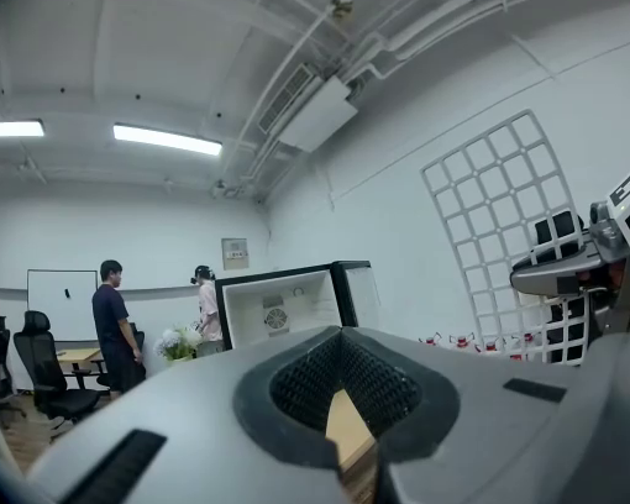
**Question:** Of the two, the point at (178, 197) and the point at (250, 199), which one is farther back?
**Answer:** The point at (250, 199)

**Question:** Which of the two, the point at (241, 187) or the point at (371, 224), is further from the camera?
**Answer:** The point at (241, 187)

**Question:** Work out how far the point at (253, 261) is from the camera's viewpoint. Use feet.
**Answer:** About 11.2 ft

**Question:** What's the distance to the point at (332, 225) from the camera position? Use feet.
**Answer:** About 7.7 ft

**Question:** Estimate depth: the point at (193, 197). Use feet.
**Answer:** About 9.7 ft

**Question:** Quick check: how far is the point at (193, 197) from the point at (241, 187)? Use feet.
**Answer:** About 2.9 ft

